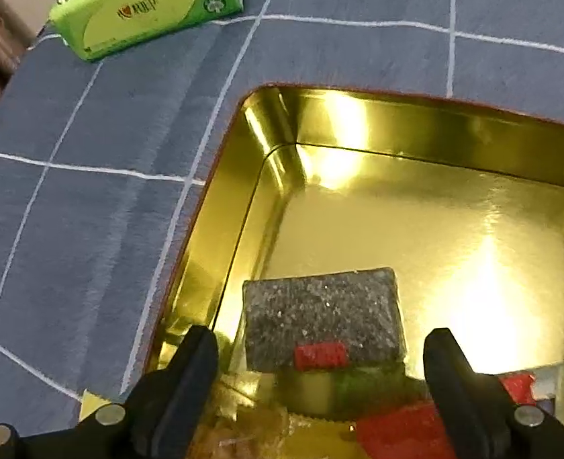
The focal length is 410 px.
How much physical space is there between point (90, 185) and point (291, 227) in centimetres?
13.0

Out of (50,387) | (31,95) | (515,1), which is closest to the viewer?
(50,387)

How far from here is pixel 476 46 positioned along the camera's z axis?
206 millimetres

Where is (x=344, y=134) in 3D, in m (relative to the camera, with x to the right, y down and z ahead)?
(0.028, -0.043, 0.183)

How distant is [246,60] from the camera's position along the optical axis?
236 millimetres

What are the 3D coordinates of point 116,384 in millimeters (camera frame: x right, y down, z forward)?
(-82, 75, 181)

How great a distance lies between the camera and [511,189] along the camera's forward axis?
17.0cm

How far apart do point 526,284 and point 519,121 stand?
70mm

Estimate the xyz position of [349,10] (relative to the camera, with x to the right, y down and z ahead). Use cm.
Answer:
(4.1, -14.1, 23.6)

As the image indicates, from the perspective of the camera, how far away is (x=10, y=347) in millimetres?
206

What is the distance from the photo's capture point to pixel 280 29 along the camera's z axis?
241 millimetres

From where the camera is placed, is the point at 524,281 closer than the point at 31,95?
Yes

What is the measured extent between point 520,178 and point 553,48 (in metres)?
0.10

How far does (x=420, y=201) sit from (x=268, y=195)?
71 millimetres

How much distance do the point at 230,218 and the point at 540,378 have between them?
0.465 ft

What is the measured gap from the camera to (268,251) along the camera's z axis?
0.19 m

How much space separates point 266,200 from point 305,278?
54 mm

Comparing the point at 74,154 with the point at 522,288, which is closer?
the point at 522,288

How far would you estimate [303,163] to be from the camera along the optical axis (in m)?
0.20

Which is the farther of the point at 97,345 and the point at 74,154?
the point at 74,154

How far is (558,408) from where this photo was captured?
132mm

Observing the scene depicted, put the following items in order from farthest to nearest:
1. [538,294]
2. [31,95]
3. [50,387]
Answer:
[31,95]
[50,387]
[538,294]

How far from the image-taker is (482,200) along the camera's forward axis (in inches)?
6.78
